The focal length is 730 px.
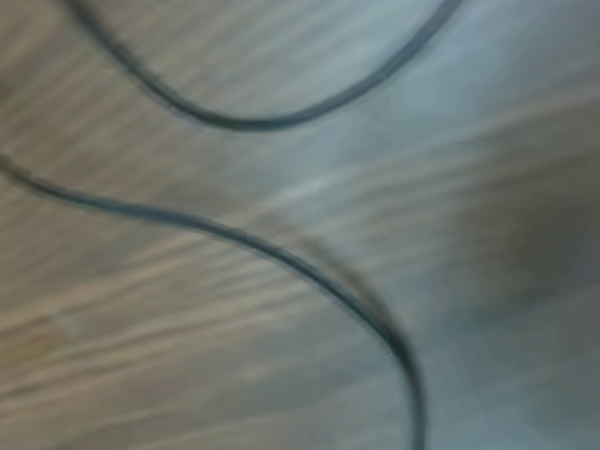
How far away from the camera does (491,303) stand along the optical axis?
0.298 metres

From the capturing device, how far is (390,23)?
288 mm

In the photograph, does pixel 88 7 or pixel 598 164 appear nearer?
pixel 598 164

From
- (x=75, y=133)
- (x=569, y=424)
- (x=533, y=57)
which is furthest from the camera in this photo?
(x=75, y=133)

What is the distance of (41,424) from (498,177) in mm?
249

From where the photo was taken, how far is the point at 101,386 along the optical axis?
34.4 centimetres

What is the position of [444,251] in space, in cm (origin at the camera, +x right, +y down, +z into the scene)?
(5.8, 1.1, 29.9)

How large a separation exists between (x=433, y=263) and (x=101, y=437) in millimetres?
183

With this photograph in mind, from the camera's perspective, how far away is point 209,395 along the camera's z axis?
333mm

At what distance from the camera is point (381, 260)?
0.305 m

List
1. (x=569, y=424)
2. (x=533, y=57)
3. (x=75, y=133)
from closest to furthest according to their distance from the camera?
(x=533, y=57) < (x=569, y=424) < (x=75, y=133)

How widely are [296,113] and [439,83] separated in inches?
2.27

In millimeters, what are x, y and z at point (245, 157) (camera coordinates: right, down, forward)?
(-24, -28, 309)

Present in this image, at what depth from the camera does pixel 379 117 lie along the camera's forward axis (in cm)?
29.5

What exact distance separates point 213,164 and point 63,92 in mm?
77

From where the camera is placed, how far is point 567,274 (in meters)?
0.290

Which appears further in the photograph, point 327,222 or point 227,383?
point 227,383

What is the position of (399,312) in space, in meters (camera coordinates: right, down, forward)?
(0.041, 0.037, 0.307)

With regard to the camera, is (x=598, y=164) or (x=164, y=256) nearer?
(x=598, y=164)

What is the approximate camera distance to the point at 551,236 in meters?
0.289

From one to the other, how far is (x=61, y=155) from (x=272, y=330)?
12.5cm

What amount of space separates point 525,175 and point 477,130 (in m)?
0.025

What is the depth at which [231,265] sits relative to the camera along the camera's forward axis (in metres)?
0.319
